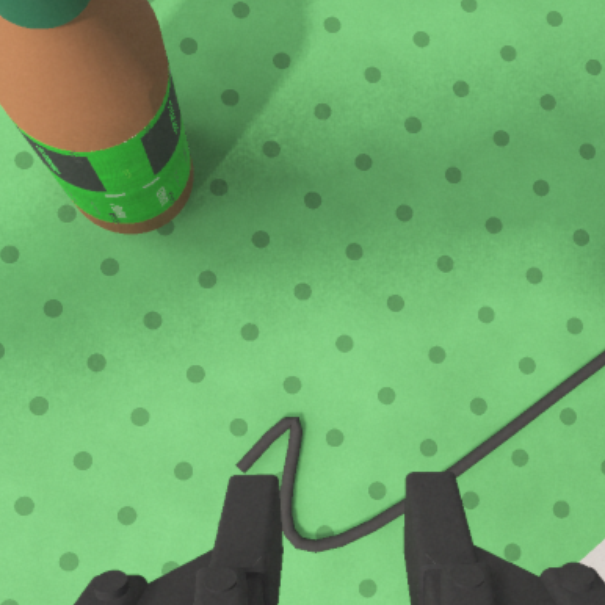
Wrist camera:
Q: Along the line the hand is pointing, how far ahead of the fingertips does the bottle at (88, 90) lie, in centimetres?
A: 12.5
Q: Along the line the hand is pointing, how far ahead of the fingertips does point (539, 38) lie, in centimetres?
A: 28.8
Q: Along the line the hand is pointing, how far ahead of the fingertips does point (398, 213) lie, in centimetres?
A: 23.4
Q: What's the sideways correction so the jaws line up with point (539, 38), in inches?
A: 3.9 right
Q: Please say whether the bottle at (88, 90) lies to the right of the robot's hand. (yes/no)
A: No.
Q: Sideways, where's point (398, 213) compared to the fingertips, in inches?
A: 1.1 right
